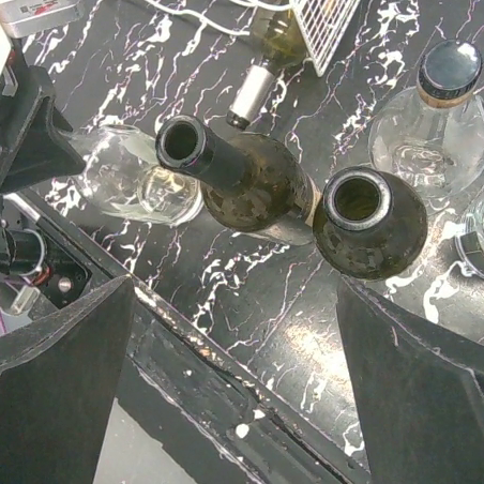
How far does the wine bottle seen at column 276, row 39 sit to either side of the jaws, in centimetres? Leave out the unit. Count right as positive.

4.2

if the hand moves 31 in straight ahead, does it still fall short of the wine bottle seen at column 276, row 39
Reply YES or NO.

NO

